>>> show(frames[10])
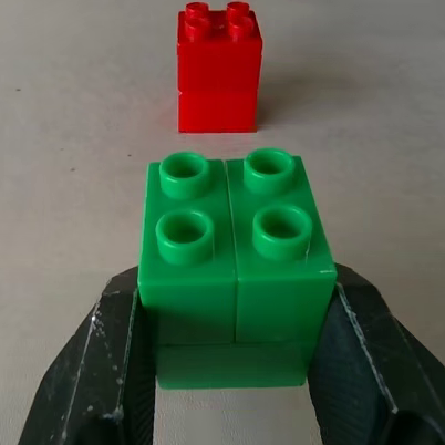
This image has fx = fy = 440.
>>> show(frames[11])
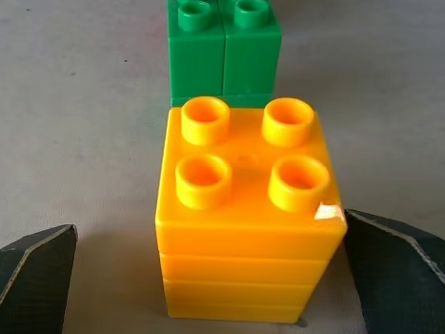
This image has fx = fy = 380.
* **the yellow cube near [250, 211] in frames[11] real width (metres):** 0.033
